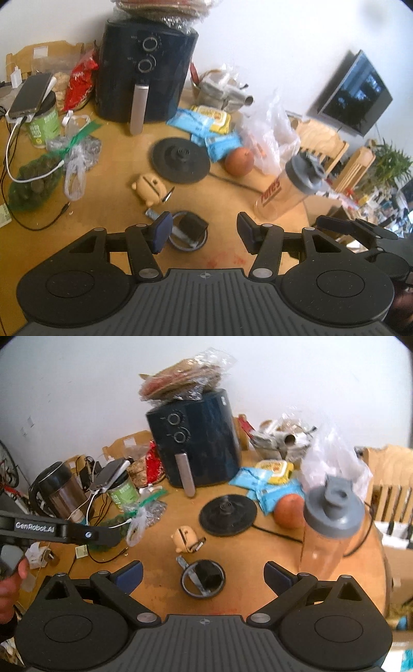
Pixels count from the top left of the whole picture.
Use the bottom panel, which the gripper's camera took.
Question: distance from camera to the bench located at x=258, y=555?
A) 0.246 meters
B) 0.154 meters
C) 0.096 meters
D) 0.393 meters
Answer: D

Question: distance the tall shaker bottle located at x=329, y=527 and the bench located at x=258, y=555
A) 0.210 meters
B) 0.098 meters
Answer: A

Question: How far is the air fryer located at x=196, y=440 from me, looking through this camera?
A) 0.182 meters
B) 0.305 meters
C) 0.858 meters
D) 0.512 meters
Answer: D

Question: What's the range from the camera to the tall shaker bottle located at x=329, y=527?
A) 0.949 meters
B) 0.434 meters
C) 0.198 meters
Answer: C

Question: Report the point-to-point distance between the air fryer located at x=196, y=440 and the surface at x=230, y=624.
A) 0.056 meters
B) 0.117 meters
C) 0.521 meters
D) 0.247 meters
Answer: C

Question: Who is nearer to the camera, the surface at x=301, y=533 or the surface at x=309, y=412?
A) the surface at x=309, y=412
B) the surface at x=301, y=533
Answer: B

Question: Give me the direct distance from the surface at x=301, y=533 to the surface at x=238, y=589.
A) 2.011 meters
B) 0.924 meters
C) 0.195 meters
D) 0.424 meters
Answer: C

Question: From this vantage point, how far off is the surface at x=230, y=624?
A) 0.053 meters
B) 0.187 meters
C) 0.081 meters
D) 0.123 meters
Answer: A

